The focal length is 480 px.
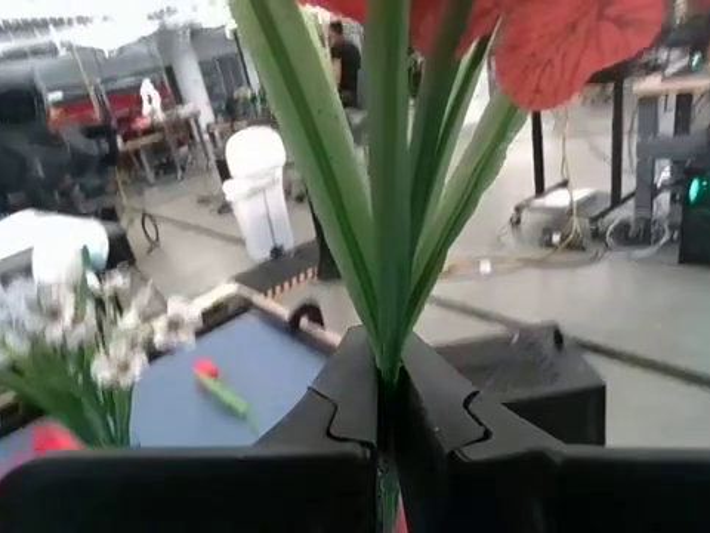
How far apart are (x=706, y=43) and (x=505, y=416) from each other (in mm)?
3206

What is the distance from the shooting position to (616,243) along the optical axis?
8.983 ft

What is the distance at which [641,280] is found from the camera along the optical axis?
2354 millimetres

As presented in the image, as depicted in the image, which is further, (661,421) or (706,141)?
(706,141)

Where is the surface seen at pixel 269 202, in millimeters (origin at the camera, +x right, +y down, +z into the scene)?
(-637, -479, 3539)

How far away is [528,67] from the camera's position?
0.08 metres

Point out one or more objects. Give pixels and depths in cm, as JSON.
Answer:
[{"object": "red heads", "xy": [583, 43], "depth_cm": 7.6}]

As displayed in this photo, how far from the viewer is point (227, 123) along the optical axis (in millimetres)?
5274

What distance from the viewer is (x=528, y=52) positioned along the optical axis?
7.7 centimetres

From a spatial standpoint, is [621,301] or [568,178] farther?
[568,178]

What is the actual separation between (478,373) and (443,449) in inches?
40.63

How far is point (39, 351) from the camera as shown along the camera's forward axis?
1.090 ft

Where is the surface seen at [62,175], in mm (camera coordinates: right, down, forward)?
(-297, -92, 469)

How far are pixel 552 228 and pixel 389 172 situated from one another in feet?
10.44

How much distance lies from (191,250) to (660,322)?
3.37 m

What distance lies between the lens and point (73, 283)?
0.34 m

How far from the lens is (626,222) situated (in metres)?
2.79

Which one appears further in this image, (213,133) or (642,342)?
(213,133)
